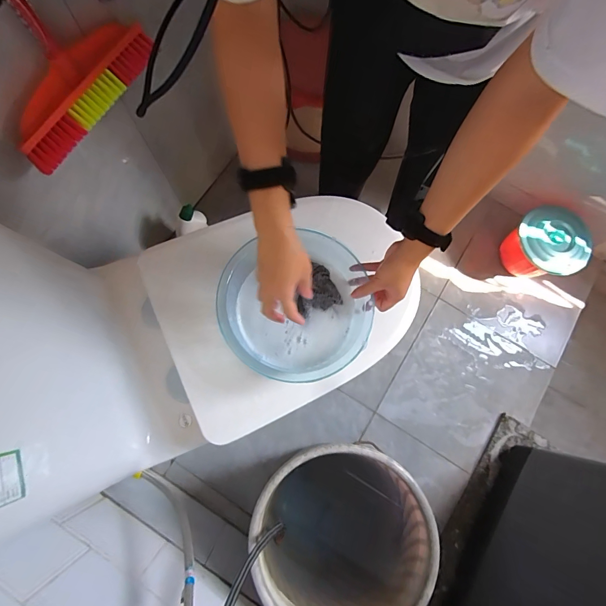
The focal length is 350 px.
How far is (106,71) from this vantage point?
56.0 centimetres

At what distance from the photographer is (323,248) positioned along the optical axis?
58.3 centimetres

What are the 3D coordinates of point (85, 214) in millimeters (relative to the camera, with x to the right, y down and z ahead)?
(-461, -187, 747)

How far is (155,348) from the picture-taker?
0.633 m

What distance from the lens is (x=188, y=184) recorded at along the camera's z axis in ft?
3.133

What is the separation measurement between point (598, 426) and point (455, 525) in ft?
2.259

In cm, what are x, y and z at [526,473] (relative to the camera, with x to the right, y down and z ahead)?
(55.4, 42.2, 88.4)

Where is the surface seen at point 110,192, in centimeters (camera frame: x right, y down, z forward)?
(-43.6, -25.1, 79.8)

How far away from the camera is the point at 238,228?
0.629 metres

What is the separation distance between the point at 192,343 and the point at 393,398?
0.669m

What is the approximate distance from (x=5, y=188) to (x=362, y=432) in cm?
95.7

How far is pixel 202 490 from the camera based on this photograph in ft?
3.052

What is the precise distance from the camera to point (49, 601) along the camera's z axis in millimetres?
447

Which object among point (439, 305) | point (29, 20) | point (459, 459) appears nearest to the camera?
point (29, 20)

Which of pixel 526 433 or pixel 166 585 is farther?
pixel 526 433

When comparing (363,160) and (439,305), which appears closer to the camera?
(363,160)

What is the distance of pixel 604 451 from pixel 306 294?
131.3 cm

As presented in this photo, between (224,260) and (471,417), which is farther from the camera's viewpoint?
(471,417)

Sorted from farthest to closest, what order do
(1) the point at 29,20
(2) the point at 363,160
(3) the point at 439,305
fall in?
(3) the point at 439,305 > (2) the point at 363,160 > (1) the point at 29,20

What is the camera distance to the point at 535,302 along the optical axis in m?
1.118

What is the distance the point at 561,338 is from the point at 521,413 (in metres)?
0.278

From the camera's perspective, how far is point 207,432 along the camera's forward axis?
1.795 ft

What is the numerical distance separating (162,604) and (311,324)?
0.487m
